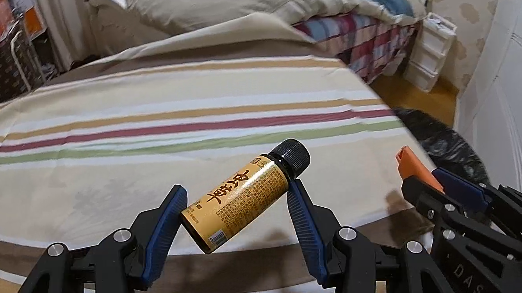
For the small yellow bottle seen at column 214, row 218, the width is 2.1 cm.
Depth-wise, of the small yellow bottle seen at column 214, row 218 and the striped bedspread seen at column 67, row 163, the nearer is the small yellow bottle.
